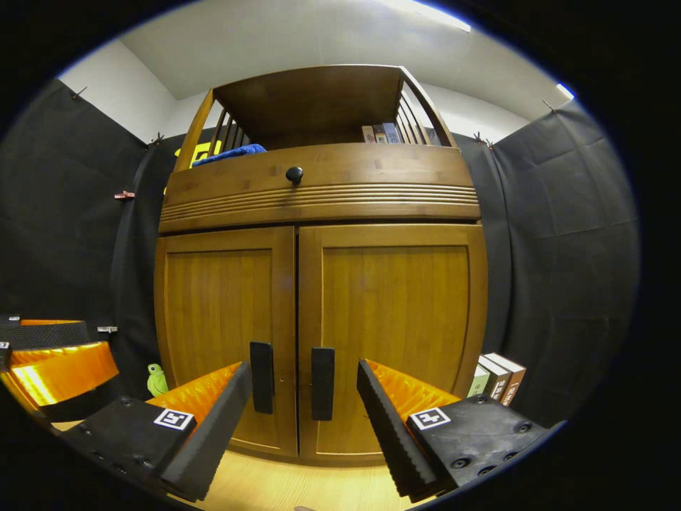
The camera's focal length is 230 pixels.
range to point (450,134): 0.346m.
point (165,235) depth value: 0.325m.
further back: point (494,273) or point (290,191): Point (494,273).
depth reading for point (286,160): 0.337m.
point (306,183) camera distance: 0.325m.
